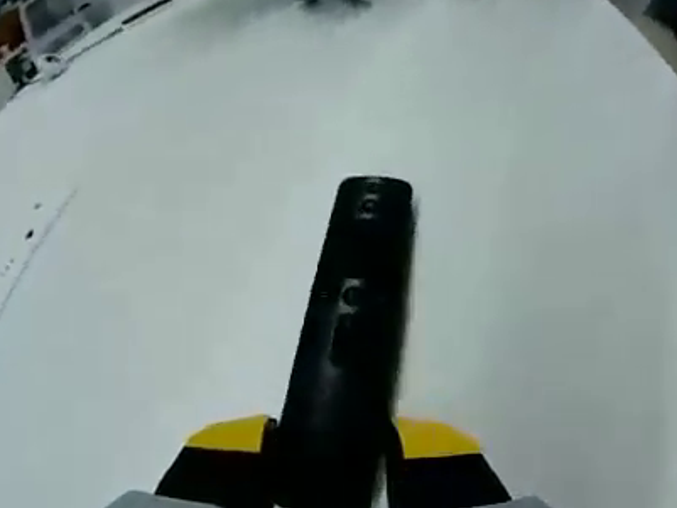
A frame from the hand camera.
**Question:** Can you tell if the point at column 434, row 247 is closer to the camera than the long black remote control @ column 352, row 338?
**Answer:** no

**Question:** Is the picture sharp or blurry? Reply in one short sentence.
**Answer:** The picture is rather blurry, with little fine detail.

**Question:** Estimate the real-world distance between the white table @ column 166, row 243 and the point at column 404, row 289.
**Answer:** about 5.3 in

**Question:** How far would I have to move to get from the point at column 223, row 335 to the long black remote control @ column 352, row 338 in a straight line?
**Answer:** about 2.5 in

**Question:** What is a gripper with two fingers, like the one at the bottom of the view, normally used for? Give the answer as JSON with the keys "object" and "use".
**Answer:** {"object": "gripper", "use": "grasping and holding objects"}

**Question:** Pick the nearer of the point at column 397, row 375 and the white table @ column 166, row 243.
**Answer:** the point at column 397, row 375

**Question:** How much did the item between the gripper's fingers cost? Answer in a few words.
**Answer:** Can't tell from the photo.

